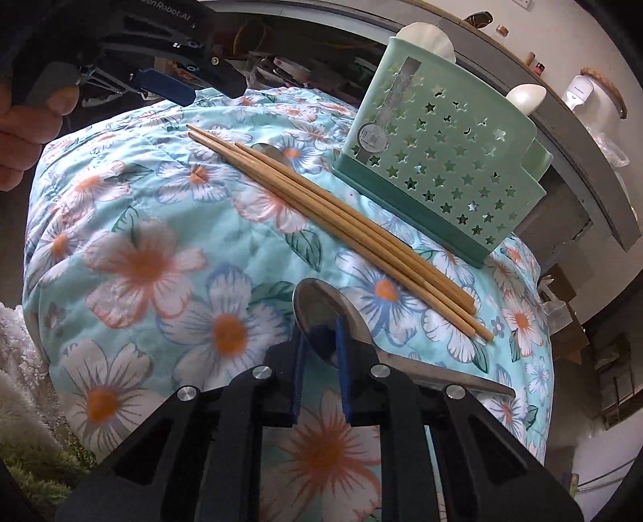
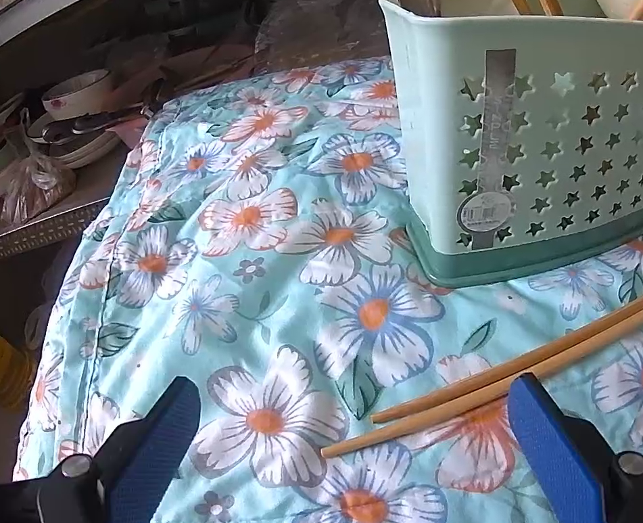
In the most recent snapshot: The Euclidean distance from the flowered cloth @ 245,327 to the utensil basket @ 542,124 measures 17 cm.
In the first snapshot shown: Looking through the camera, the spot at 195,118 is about 21 cm away.
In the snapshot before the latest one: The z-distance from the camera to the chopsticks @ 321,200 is 17 cm.
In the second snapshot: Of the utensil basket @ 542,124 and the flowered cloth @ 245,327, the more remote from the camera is the flowered cloth.
